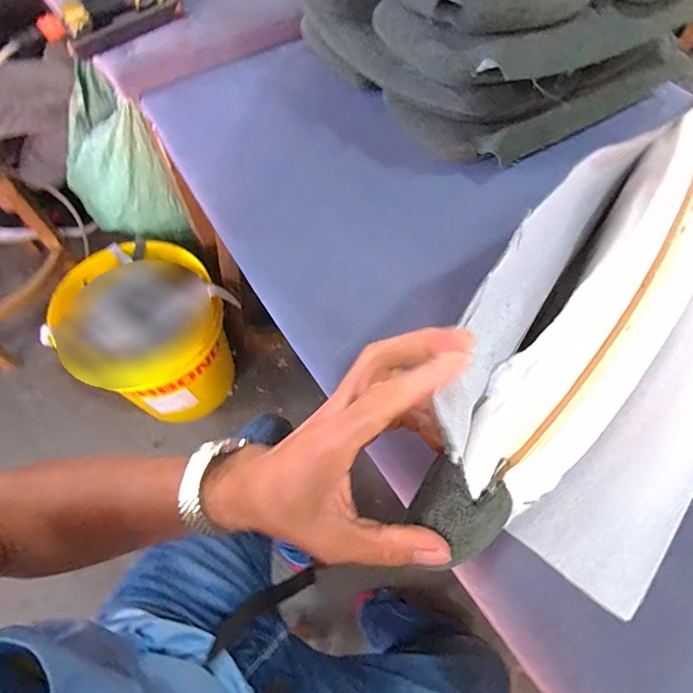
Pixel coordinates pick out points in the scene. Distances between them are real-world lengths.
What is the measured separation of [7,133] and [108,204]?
22.0cm

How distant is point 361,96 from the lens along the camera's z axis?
0.655 metres

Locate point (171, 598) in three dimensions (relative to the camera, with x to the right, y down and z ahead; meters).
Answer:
(-0.208, 0.301, 0.559)

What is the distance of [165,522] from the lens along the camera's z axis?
304 mm

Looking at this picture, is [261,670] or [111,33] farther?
[111,33]

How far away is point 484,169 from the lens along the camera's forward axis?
0.579m

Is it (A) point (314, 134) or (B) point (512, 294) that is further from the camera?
(A) point (314, 134)

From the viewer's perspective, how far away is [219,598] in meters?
0.563

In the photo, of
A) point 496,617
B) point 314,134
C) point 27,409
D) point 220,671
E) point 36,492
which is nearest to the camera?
point 36,492

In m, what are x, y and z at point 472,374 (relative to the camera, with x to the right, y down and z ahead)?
(0.073, 0.016, 0.259)

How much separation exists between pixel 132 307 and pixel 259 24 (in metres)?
0.585

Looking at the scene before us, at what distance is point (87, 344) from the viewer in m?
1.010

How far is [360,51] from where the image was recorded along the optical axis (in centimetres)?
62.4

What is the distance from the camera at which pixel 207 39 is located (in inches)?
28.33

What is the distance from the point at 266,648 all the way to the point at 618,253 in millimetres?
547

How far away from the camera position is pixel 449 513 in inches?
9.03

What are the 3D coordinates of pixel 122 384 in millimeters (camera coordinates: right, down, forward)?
(-497, 84, 1043)

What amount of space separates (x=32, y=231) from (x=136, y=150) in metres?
0.538

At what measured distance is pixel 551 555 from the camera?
0.877 ft

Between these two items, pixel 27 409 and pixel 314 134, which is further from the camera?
pixel 27 409

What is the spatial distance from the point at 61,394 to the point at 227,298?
0.706 metres

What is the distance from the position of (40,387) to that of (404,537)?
4.749 ft

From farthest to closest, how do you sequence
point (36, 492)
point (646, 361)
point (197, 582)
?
point (197, 582), point (36, 492), point (646, 361)
